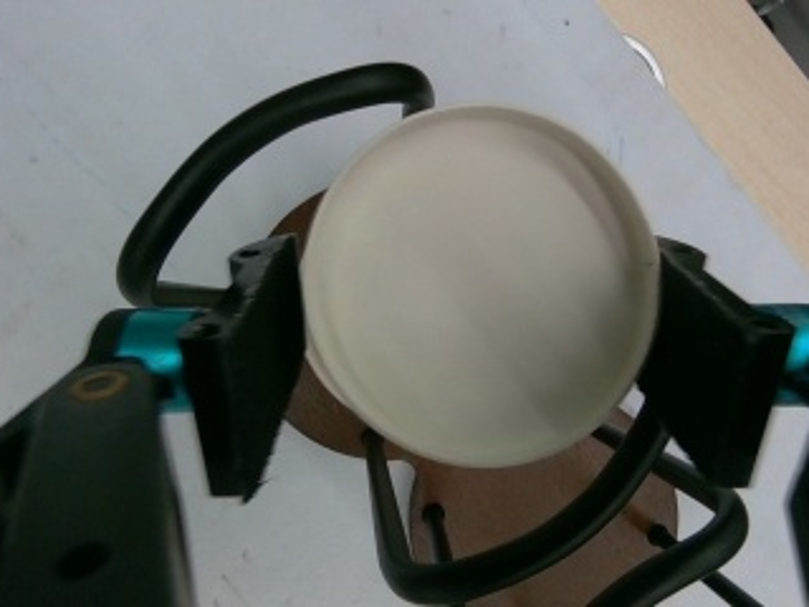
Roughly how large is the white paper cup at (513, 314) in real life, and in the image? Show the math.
True size ≈ 6.0 cm
Edge pixels: (345, 170), (616, 402)
Size in the image = √((616 - 345)² + (402 - 170)²) = 357 px
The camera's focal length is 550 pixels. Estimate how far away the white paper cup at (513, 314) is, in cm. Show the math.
Depth = focal length · true size / size in the image = 550 · 6.0 / 357 = 9.2 cm
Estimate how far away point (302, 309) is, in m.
0.103
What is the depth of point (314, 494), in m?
0.216
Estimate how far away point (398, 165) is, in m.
0.095
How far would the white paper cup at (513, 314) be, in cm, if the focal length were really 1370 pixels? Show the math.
Depth = focal length · true size / size in the image = 1370 · 6.0 / 357 = 23.0 cm
